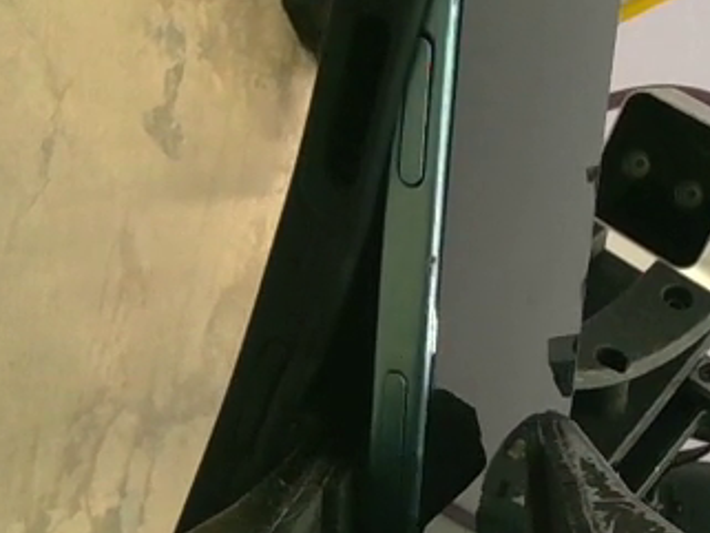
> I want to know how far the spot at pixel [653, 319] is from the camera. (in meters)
0.221 meters
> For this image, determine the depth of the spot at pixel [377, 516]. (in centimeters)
12.4 centimeters
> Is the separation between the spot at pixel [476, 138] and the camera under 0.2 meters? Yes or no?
yes
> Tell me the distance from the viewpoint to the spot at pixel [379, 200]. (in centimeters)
11.1 centimeters
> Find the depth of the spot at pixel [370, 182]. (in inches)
4.4 inches
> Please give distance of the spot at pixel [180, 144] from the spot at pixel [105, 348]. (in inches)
4.0 inches
